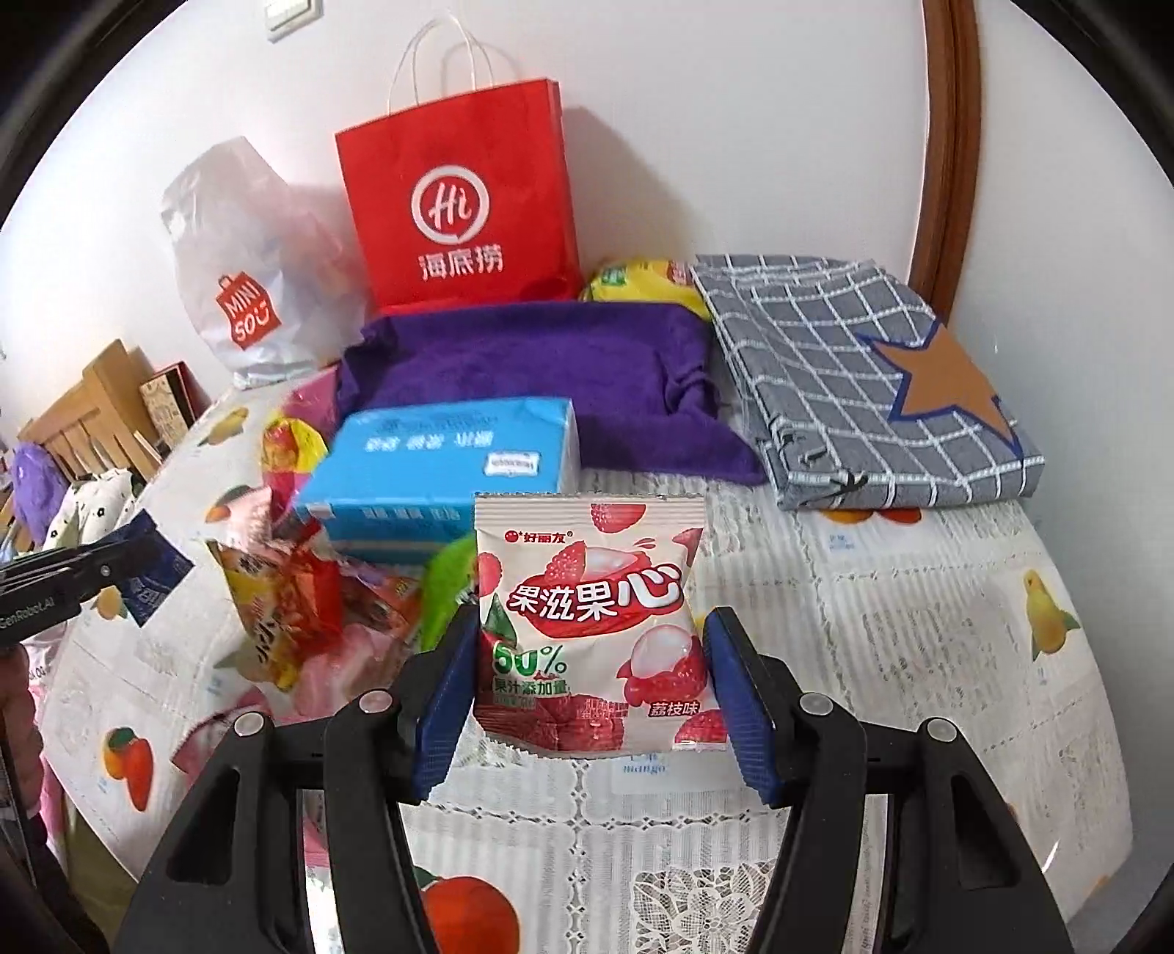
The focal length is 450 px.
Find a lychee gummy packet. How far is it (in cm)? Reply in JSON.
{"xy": [588, 654], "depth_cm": 10.1}
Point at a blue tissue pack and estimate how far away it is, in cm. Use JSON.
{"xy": [393, 492], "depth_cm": 21.1}
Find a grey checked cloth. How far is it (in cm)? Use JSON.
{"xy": [797, 323], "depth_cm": 38.1}
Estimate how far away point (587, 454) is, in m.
0.290
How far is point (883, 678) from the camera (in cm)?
17.7
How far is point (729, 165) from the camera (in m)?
0.398
